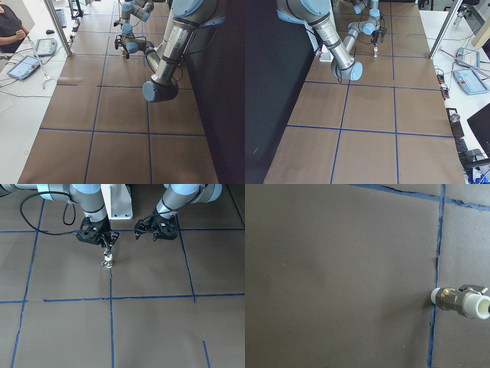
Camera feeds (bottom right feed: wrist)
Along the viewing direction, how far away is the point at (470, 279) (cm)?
roughly 35.2 centimetres
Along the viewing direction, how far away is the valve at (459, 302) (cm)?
roughly 25.9 centimetres
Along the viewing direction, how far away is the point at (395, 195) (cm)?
roughly 30.2 centimetres
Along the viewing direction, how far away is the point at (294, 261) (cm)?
roughly 26.4 centimetres
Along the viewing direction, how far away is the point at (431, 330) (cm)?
roughly 33.3 centimetres
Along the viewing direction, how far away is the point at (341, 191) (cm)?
roughly 27.7 centimetres
